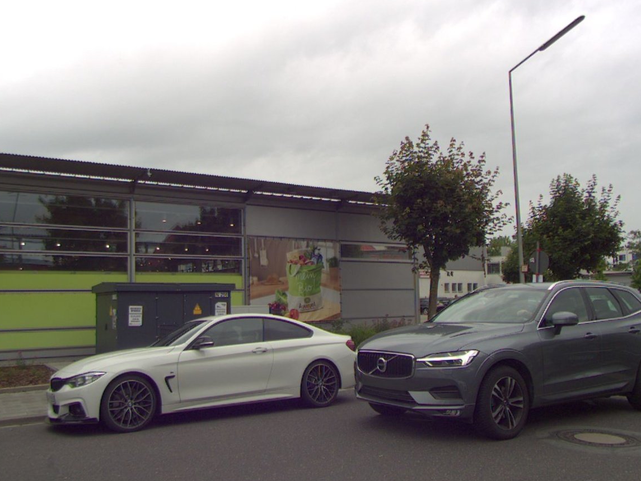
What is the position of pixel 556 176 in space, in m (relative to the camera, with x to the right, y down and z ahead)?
(10.15, -2.62, 25.32)

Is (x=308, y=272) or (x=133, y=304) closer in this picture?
(x=133, y=304)

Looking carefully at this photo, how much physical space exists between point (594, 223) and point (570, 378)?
1950 cm

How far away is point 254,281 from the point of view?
1790 cm

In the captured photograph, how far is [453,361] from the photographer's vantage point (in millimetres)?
5809

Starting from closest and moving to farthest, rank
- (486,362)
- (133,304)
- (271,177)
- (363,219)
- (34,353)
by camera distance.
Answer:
(486,362) < (133,304) < (34,353) < (271,177) < (363,219)

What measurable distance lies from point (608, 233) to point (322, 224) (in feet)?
40.2

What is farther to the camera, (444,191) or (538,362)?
(444,191)

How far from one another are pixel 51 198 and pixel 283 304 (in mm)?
7927

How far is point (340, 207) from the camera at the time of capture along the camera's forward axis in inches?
796

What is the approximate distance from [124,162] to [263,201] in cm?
530

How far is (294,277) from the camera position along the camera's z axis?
1882 cm

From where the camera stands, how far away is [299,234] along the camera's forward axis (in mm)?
19079

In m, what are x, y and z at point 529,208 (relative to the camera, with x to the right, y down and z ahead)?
(9.09, -1.32, 25.33)

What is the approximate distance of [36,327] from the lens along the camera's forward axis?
13995 mm

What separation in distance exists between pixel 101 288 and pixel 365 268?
10.7m

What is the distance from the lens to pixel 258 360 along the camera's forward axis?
291 inches

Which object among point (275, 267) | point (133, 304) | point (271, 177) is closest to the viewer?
point (133, 304)

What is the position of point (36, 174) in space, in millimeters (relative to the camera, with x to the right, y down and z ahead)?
(-7705, -1739, 14358)

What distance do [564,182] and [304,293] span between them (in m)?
13.6

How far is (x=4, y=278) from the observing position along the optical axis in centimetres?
1364

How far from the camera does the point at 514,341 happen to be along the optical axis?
5974 mm

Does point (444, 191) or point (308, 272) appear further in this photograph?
point (308, 272)
